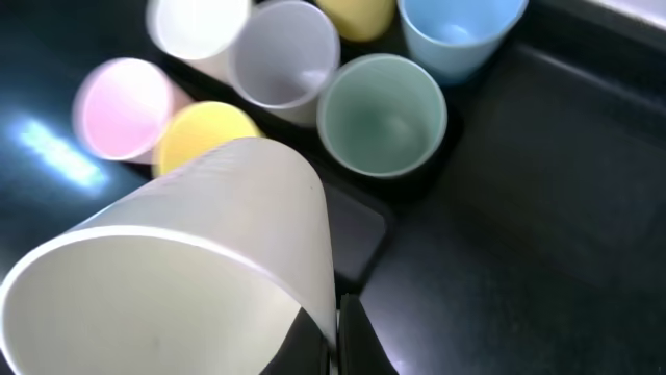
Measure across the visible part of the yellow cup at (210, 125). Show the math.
True span ~ 6.2 cm
Endpoints: (156, 148), (243, 113)
Apparent span = sqrt((243 - 156)**2 + (148 - 113)**2) = 94 px
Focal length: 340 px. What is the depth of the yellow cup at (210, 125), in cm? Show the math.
Depth = focal length * true span / apparent span = 340 * 6.2 / 94 = 22.4 cm
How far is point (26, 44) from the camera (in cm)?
36.7
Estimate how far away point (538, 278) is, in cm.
26.6
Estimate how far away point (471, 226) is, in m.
0.278
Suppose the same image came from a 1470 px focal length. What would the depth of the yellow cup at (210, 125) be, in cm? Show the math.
Depth = focal length * true span / apparent span = 1470 * 6.2 / 94 = 97.0 cm
